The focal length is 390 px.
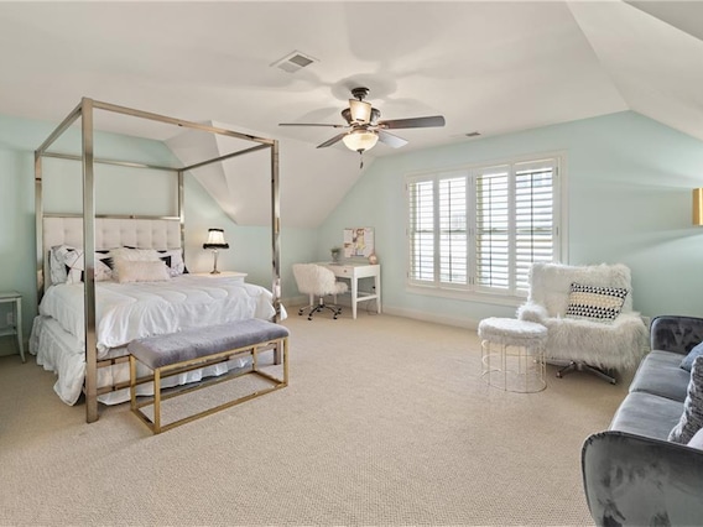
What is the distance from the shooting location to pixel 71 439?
2.33 metres

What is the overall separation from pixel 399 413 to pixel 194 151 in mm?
4129

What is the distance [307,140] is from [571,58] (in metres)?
3.19

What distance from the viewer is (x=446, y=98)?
11.8 feet

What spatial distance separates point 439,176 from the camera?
17.9 feet

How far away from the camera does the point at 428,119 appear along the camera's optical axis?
311cm

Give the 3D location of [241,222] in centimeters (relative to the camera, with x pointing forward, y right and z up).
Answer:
(601, -170, 64)

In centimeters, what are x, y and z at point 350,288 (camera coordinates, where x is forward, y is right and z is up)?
(650, -2, -42)

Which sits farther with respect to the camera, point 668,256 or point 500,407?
point 668,256

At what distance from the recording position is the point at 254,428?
98.4 inches

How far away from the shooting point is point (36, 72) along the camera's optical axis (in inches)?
115

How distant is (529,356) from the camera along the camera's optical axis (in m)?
4.01

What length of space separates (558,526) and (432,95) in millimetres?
3187

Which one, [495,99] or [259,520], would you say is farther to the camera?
[495,99]

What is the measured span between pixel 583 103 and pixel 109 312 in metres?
4.45

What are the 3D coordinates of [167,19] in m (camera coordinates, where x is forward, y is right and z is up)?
(2.24, -1.07, 1.42)

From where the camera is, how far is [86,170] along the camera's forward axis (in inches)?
98.4

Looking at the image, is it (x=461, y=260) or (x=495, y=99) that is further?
(x=461, y=260)

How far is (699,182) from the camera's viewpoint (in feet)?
12.0

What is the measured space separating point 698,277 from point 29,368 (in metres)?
6.25

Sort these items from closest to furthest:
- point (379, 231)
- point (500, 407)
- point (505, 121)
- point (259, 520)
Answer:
point (259, 520) < point (500, 407) < point (505, 121) < point (379, 231)

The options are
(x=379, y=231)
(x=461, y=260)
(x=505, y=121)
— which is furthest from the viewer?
(x=379, y=231)

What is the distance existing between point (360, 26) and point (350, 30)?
0.23 ft
